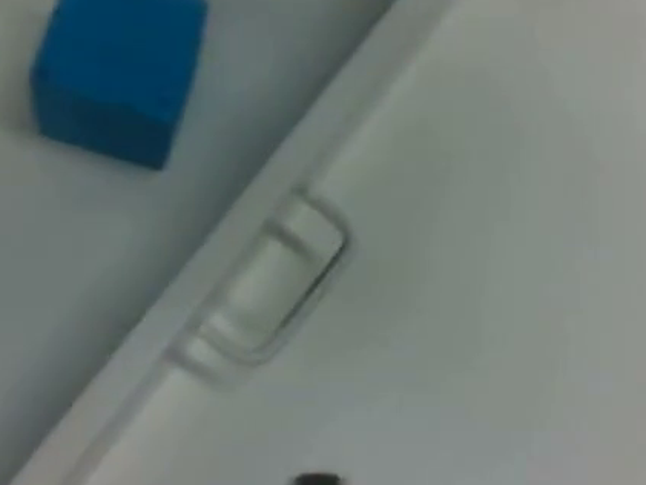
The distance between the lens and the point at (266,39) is 411mm.
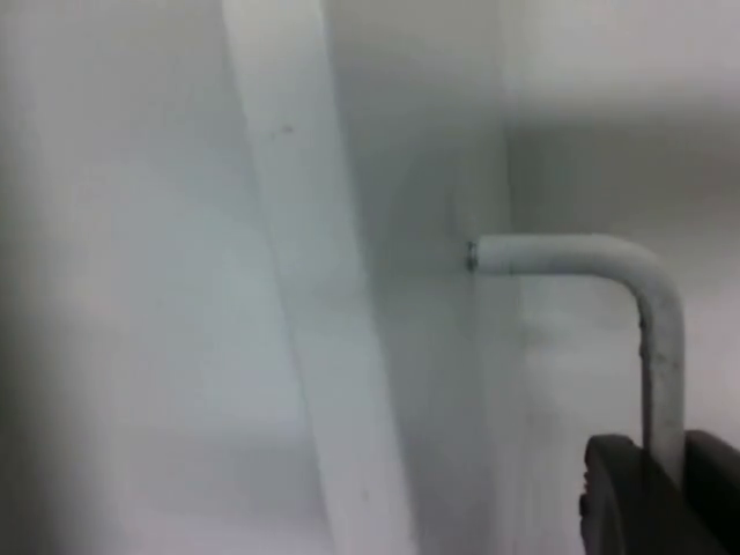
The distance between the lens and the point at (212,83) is 166mm.
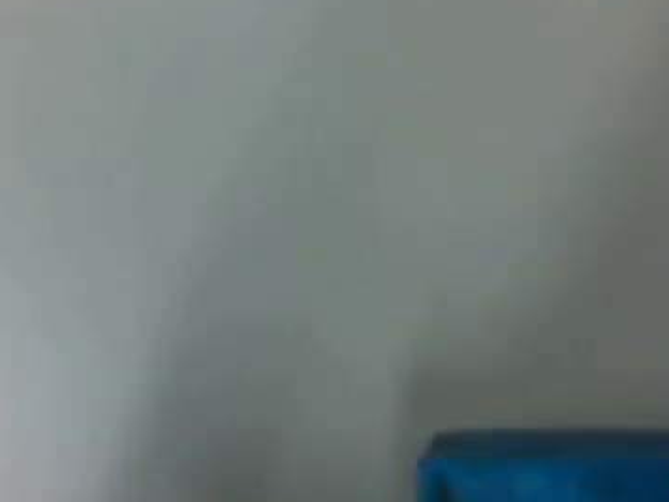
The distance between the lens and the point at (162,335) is 174mm.
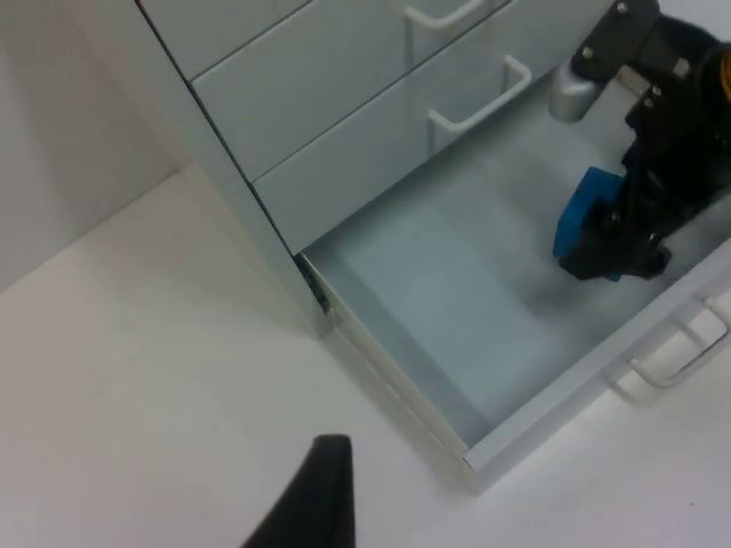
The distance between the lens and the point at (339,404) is 506mm.
